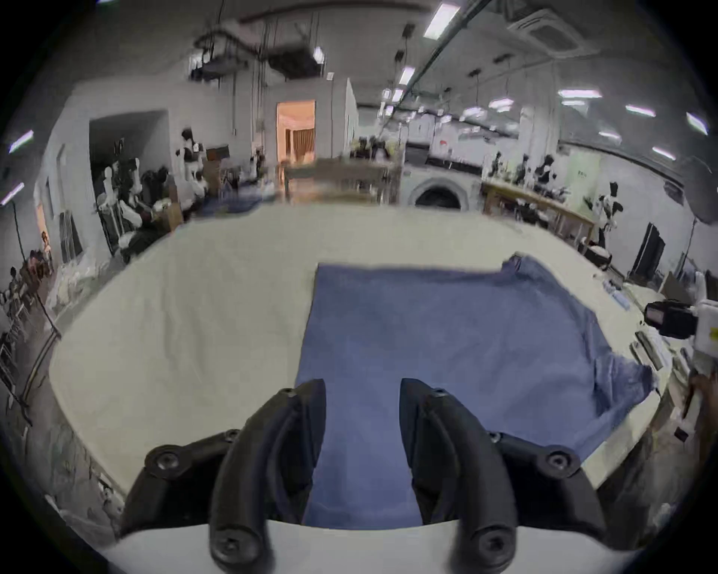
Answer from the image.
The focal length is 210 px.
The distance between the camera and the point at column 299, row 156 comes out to 17.9 feet.
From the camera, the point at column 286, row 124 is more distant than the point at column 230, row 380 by 15.1 feet.
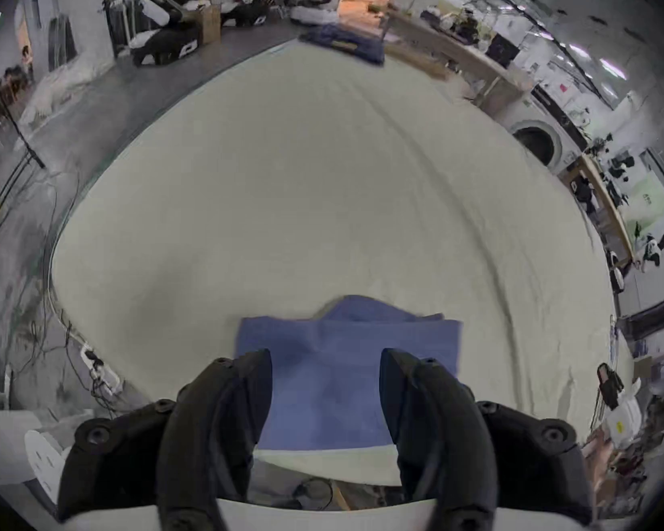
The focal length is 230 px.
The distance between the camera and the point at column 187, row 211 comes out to 0.8 feet.
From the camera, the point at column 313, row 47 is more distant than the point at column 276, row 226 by 0.9 feet.
